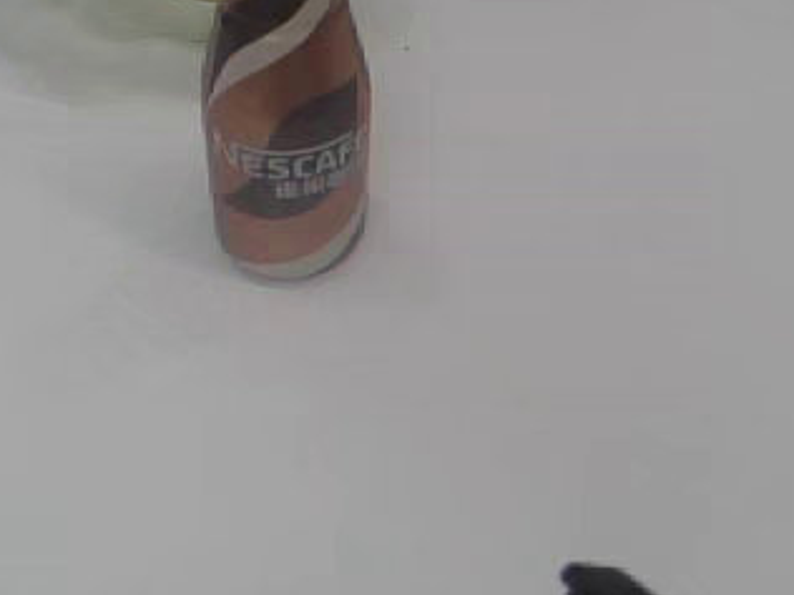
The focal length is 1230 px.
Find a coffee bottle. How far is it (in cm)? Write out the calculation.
Pixel: (287, 74)
Edges: (212, 40), (358, 40)
Apparent size = 358 − 212 = 146 px
Actual size ≈ 4.6 cm
Distance from the camera = focal length × actual size ÷ apparent size = 1230 × 4.6 ÷ 146 = 38.8 cm
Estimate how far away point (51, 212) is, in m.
0.49
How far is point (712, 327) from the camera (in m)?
0.43
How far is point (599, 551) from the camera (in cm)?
38.1
